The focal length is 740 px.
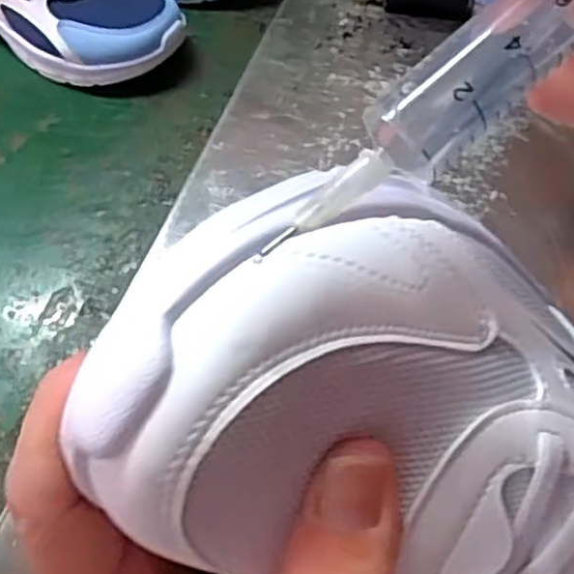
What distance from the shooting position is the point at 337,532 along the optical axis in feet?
0.48

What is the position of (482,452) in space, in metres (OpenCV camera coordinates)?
(0.043, 0.036, 0.168)

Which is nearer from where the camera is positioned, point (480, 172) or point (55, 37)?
point (480, 172)

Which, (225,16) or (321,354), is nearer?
(321,354)

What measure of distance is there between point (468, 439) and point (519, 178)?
31.4 centimetres

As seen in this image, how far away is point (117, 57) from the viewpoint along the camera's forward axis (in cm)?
49.7

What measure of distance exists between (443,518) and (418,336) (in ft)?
0.13

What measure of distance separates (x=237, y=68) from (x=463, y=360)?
16.17 inches

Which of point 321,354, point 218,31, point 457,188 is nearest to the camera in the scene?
point 321,354

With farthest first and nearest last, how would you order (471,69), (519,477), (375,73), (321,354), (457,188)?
(375,73) > (457,188) > (519,477) > (321,354) > (471,69)

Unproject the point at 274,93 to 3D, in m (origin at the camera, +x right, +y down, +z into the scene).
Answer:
(-0.008, -0.127, 0.476)

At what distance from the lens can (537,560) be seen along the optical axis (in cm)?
17.2

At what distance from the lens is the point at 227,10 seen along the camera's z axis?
0.56 m

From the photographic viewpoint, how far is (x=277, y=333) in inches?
5.35

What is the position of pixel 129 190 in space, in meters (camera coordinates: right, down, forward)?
(-0.102, -0.062, 0.475)

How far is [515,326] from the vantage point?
185 millimetres

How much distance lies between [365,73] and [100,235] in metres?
0.20

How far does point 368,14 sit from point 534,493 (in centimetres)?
42.2

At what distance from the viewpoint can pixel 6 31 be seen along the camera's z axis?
0.52 metres

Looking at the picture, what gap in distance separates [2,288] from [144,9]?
0.21m

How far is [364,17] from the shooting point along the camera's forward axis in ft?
1.70

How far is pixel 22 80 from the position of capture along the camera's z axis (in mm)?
524
